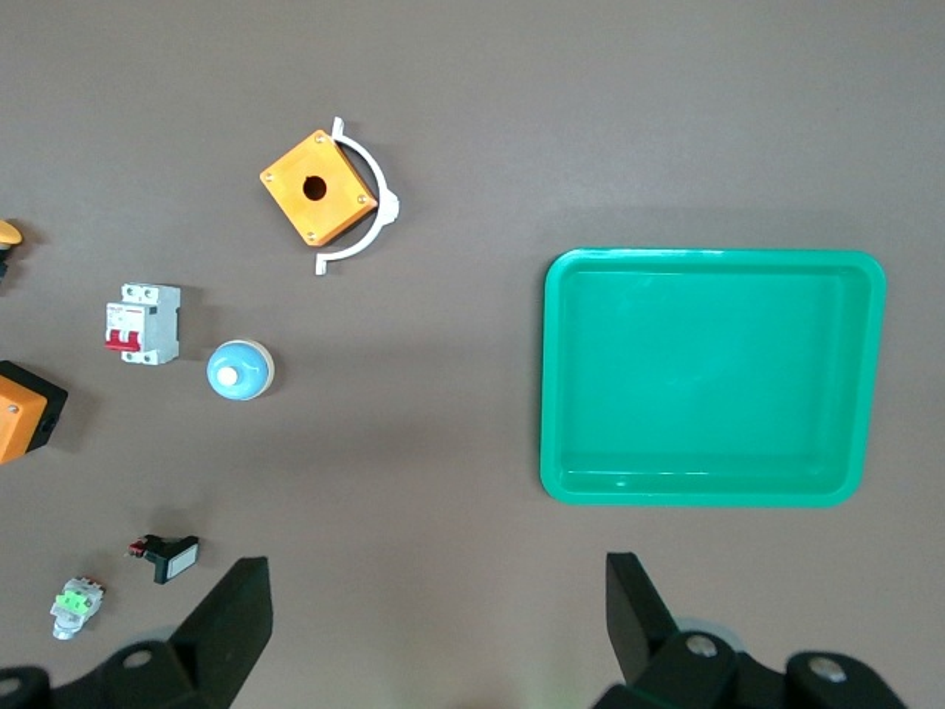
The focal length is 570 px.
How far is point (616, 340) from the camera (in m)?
0.593
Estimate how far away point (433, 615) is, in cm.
65.2
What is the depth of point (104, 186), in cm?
57.6
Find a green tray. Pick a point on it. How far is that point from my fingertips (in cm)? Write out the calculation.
Where the fingertips would meet: at (438, 564), depth ≈ 16.4 cm
Green tray: at (554, 272), depth ≈ 55.8 cm
Forward = object depth - fingertip depth = 55.8 - 16.4 = 39.4 cm
Right of the fingertips ≈ 8.7 cm
Down from the fingertips ≈ -14.2 cm
Straight-line distance = √(forward² + right² + down²) = √(39.4² + 8.7² + (-14.2)²) = 42.8 cm
